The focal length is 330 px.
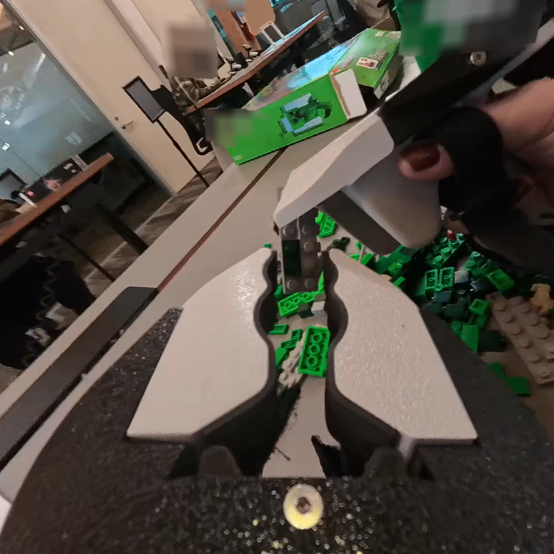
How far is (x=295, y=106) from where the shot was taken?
53.4cm

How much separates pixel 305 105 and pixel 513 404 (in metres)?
0.549

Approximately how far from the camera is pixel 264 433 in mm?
77

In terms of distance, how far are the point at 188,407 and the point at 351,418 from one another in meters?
0.034

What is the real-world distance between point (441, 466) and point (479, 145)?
11.2cm

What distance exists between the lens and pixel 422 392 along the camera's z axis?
0.228ft

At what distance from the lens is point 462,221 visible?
0.439ft

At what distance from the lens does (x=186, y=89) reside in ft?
9.439

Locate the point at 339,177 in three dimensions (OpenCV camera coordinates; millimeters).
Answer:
(24, -38, 125)

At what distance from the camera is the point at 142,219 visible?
13.505ft

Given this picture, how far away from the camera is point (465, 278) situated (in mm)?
184

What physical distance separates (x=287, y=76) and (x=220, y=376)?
75.0cm

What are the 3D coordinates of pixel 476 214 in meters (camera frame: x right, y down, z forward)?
(0.083, -0.026, 0.131)

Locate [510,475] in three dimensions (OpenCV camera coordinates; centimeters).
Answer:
(4.1, 3.4, 5.5)

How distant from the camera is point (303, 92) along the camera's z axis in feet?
1.676

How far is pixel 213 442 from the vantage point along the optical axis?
0.213 feet
